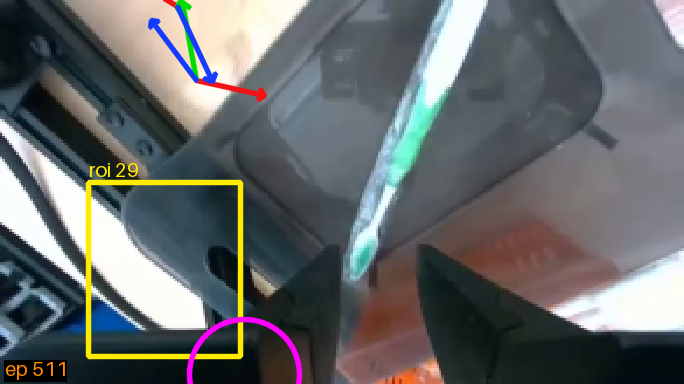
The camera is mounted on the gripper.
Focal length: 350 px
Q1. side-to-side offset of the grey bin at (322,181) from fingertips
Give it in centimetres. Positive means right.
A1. -2.4

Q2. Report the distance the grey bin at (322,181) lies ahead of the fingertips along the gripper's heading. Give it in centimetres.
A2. 10.3

